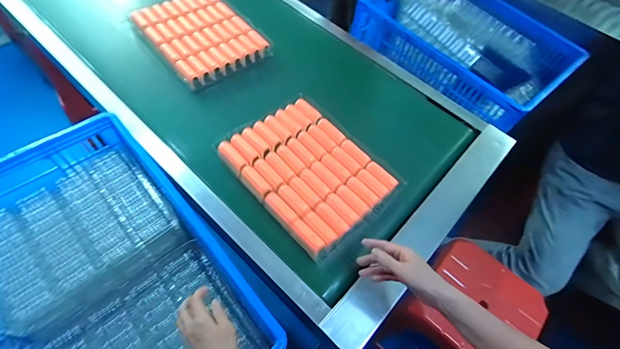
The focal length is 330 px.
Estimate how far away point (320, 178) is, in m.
0.724
